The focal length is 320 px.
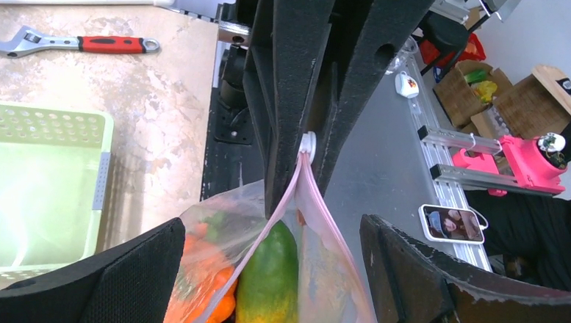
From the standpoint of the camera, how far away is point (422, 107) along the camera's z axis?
856 mm

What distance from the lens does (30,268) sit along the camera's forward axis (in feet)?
1.08

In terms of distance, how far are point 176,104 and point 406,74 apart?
2.016ft

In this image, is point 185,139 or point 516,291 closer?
point 516,291

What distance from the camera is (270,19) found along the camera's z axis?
0.13 metres

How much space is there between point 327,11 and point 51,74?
0.59 m

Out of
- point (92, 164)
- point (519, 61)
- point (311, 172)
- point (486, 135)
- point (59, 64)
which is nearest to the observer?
point (311, 172)

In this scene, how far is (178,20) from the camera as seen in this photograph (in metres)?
0.70

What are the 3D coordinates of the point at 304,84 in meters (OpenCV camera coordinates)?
(0.007, -0.028, 0.114)

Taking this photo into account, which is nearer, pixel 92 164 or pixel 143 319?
pixel 143 319

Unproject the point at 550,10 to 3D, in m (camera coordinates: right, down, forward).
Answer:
(1.861, -1.062, 2.174)

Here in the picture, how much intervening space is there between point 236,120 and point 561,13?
104.63 inches

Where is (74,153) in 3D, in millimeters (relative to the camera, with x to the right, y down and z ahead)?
(-313, -11, 473)

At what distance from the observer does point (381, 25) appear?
0.10 m

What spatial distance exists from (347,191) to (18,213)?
1.667 feet

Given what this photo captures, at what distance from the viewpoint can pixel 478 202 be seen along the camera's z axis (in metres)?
0.85

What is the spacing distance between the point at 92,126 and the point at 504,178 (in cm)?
88.9

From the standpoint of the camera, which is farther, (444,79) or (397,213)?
(444,79)

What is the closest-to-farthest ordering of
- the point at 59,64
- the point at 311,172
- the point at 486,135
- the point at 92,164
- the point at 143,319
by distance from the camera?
the point at 143,319 → the point at 311,172 → the point at 92,164 → the point at 59,64 → the point at 486,135

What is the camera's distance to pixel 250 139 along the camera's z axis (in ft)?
1.95

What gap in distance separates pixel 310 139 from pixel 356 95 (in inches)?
1.02

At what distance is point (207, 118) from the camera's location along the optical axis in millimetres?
594

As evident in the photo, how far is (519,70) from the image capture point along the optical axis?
2.35 meters
